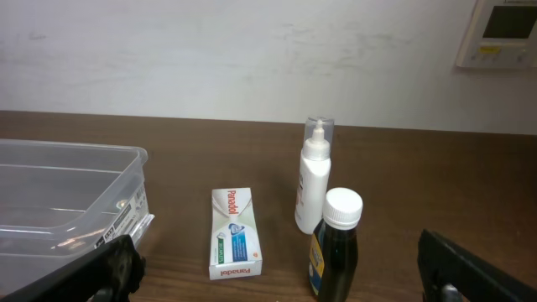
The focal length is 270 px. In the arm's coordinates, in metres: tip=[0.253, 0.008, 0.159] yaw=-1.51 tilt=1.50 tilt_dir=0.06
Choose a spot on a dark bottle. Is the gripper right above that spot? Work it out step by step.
Dark bottle: at (334, 243)
Going straight down, the gripper lands: below the picture
Error right in the picture ≈ 0.056 m
Error up in the picture ≈ 0.088 m
Picture right, in the arm's axes = (cos(yaw), sin(yaw)) = (cos(-1.51), sin(-1.51)) = (0.061, -0.998)
Picture up, in the arm's axes = (-sin(yaw), cos(yaw)) = (0.998, 0.061)
Move = error right · picture right + error up · picture up = 0.056 · (0.061, -0.998) + 0.088 · (0.998, 0.061) = (0.091, -0.051) m
Target = tip + move = (0.253, 0.008) + (0.091, -0.051) = (0.344, -0.043) m
Distance to move = √(0.091² + (-0.051)²) = 0.104 m
Lined up (within 0.02 m)? 0.104 ≥ 0.02, so no
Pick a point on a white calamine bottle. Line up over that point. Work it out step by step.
White calamine bottle: at (315, 163)
Going straight down, the gripper lands: below the picture
Error right in the picture ≈ 0.054 m
Error up in the picture ≈ 0.178 m
Picture right, in the arm's axes = (cos(yaw), sin(yaw)) = (cos(-1.51), sin(-1.51)) = (0.061, -0.998)
Picture up, in the arm's axes = (-sin(yaw), cos(yaw)) = (0.998, 0.061)
Move = error right · picture right + error up · picture up = 0.054 · (0.061, -0.998) + 0.178 · (0.998, 0.061) = (0.181, -0.043) m
Target = tip + move = (0.253, 0.008) + (0.181, -0.043) = (0.434, -0.035) m
Distance to move = √(0.181² + (-0.043)²) = 0.186 m
Already lined up (within 0.02 m)? 0.186 ≥ 0.02, so no
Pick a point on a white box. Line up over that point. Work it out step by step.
White box: at (236, 261)
Going straight down, the gripper lands: below the picture
Error right in the picture ≈ -0.026 m
Error up in the picture ≈ 0.113 m
Picture right, in the arm's axes = (cos(yaw), sin(yaw)) = (cos(-1.51), sin(-1.51)) = (0.061, -0.998)
Picture up, in the arm's axes = (-sin(yaw), cos(yaw)) = (0.998, 0.061)
Move = error right · picture right + error up · picture up = -0.026 · (0.061, -0.998) + 0.113 · (0.998, 0.061) = (0.111, 0.033) m
Target = tip + move = (0.253, 0.008) + (0.111, 0.033) = (0.364, 0.041) m
Distance to move = √(0.111² + 0.033²) = 0.116 m
Already lined up (within 0.02 m)? 0.116 ≥ 0.02, so no
